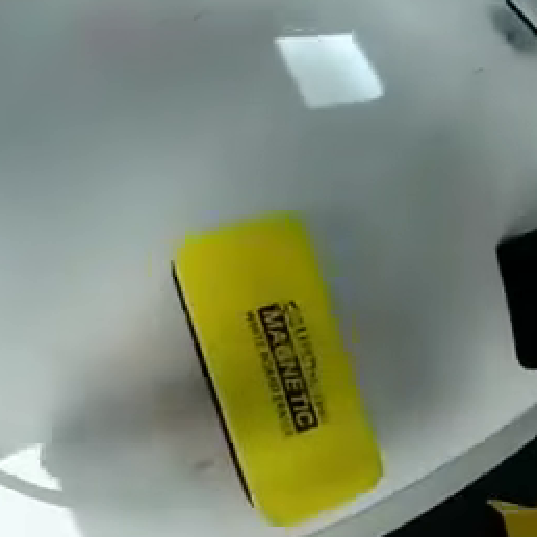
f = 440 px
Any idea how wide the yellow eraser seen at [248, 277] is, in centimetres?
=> around 4.8 centimetres
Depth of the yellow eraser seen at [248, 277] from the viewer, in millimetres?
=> around 151 millimetres
